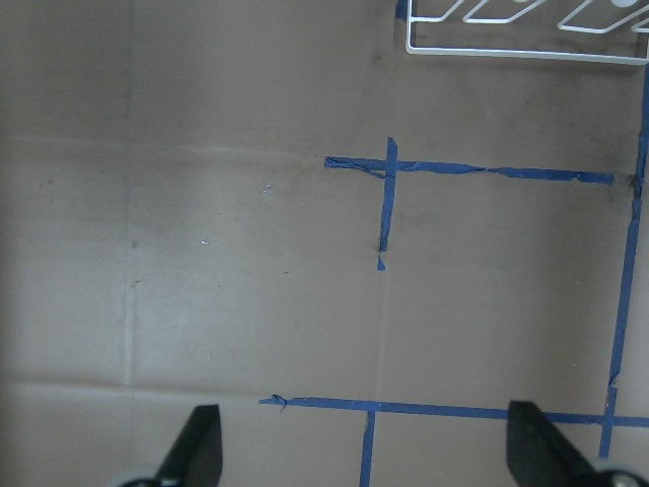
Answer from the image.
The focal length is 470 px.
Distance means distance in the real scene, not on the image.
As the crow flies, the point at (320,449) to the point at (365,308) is 6 in.
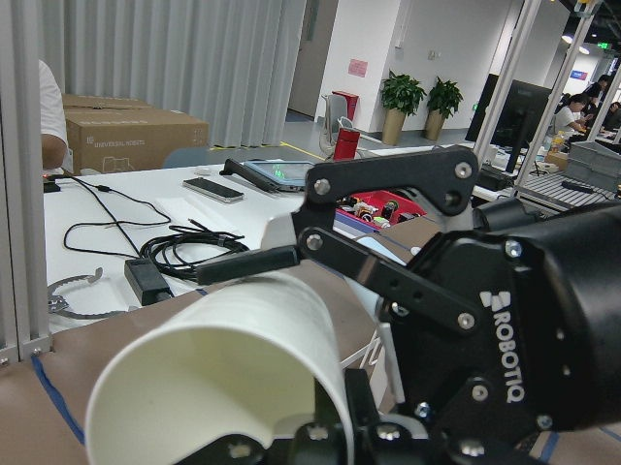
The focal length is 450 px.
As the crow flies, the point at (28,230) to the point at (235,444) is 16 in.
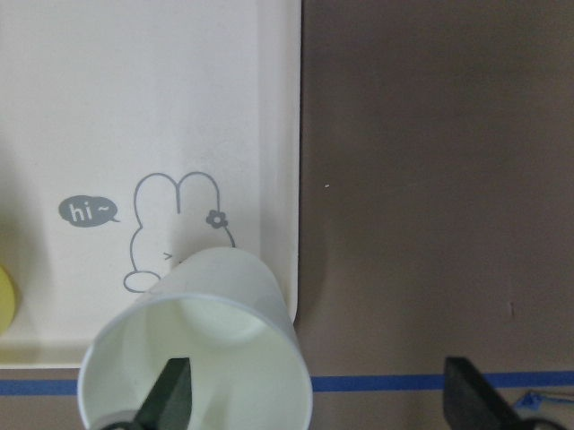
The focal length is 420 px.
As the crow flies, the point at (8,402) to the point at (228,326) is 5 in.
